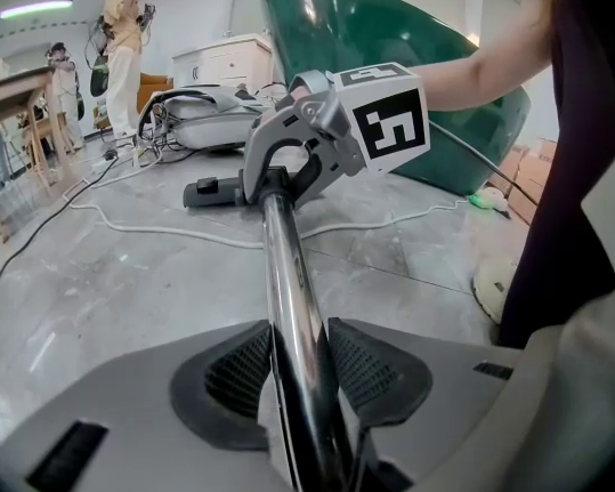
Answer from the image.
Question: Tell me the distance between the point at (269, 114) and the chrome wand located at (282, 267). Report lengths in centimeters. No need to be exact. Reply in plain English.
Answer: ~14 cm

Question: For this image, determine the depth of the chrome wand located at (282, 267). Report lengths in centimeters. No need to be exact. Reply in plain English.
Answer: I'd estimate 11 cm.

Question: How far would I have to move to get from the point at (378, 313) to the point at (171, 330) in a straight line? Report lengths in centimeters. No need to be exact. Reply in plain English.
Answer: Roughly 21 cm in a straight line.

